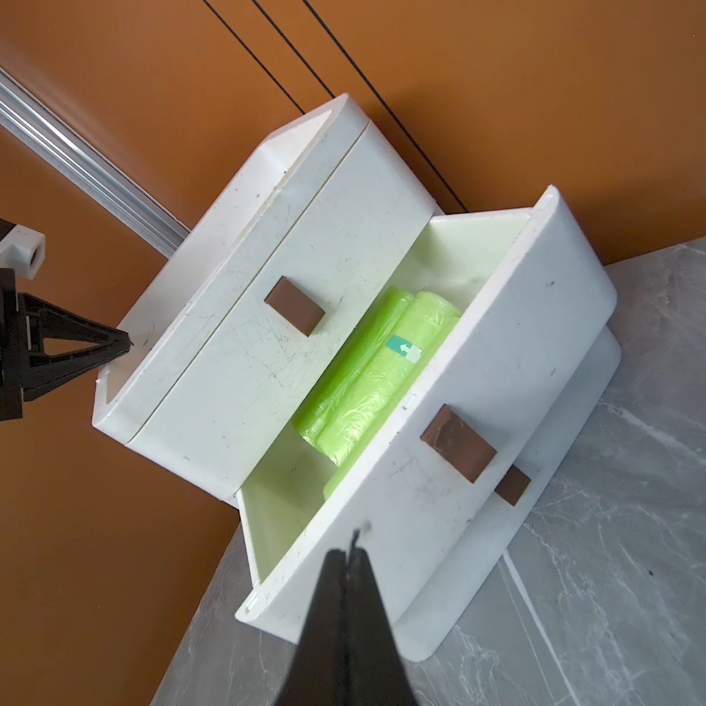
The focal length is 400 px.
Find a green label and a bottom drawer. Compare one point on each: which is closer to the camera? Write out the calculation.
Green label: at (398, 344), depth ≈ 28.1 cm
Bottom drawer: at (515, 268), depth ≈ 20.1 cm
Comparison: 20.1 < 28.1
Closer: bottom drawer
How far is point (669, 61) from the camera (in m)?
0.25
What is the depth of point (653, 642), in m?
0.20
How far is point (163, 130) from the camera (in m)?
0.49
